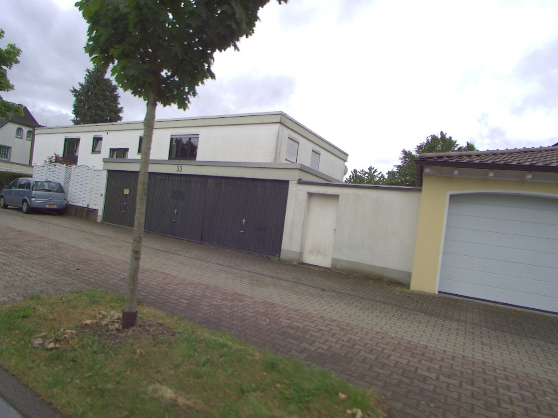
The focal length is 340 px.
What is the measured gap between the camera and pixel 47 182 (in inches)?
610

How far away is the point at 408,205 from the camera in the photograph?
864 centimetres

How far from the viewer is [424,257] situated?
25.3 ft

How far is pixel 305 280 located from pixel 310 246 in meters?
2.55

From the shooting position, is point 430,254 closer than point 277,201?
Yes

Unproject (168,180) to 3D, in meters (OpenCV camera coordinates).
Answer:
(-4.21, -1.06, 12.96)

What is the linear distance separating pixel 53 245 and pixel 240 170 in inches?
223

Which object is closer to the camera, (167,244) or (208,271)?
(208,271)

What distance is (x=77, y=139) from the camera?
3024 centimetres

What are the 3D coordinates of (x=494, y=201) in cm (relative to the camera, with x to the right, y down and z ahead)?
(461, -15, 768)

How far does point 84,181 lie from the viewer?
16.2 m

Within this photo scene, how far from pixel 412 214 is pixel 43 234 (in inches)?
402

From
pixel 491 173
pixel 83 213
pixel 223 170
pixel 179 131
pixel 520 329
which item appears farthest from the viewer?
pixel 179 131

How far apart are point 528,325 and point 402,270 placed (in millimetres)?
2819

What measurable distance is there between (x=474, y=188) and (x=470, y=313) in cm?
257

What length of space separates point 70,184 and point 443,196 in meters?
16.8

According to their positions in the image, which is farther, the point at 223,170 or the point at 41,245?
the point at 223,170

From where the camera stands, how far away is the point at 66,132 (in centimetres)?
2845

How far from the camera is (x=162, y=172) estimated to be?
13112 mm

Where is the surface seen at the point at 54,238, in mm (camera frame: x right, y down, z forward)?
(-6273, 798, 9231)

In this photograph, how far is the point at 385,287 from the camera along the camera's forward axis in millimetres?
7798

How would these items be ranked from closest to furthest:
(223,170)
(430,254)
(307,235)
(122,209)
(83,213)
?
1. (430,254)
2. (307,235)
3. (223,170)
4. (122,209)
5. (83,213)

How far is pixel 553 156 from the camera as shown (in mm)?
8159
